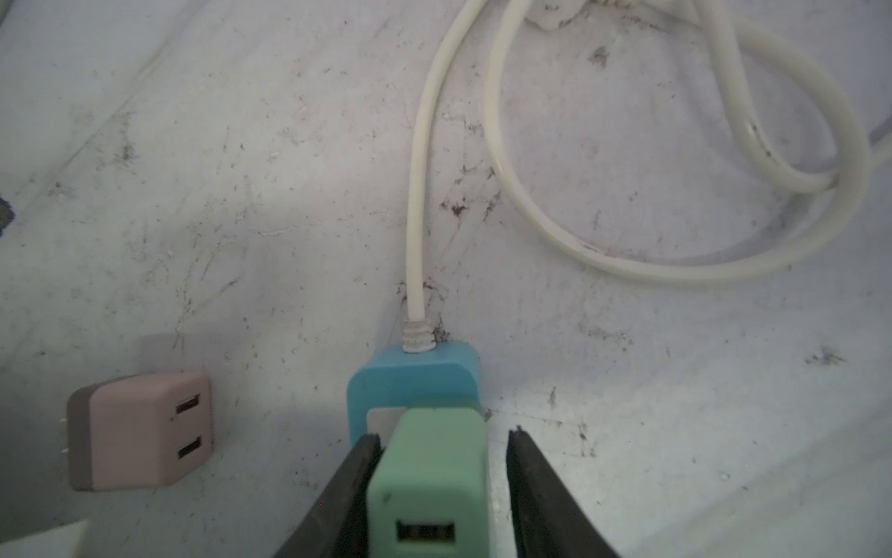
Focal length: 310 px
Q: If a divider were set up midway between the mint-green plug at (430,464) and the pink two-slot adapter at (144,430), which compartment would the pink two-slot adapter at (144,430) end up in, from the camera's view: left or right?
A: left
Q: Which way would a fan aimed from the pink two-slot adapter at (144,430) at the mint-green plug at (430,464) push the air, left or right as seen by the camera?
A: right
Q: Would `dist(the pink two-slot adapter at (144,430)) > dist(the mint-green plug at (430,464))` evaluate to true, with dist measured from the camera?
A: yes
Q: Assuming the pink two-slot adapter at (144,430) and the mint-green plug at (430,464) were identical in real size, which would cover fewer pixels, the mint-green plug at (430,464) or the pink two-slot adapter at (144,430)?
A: the pink two-slot adapter
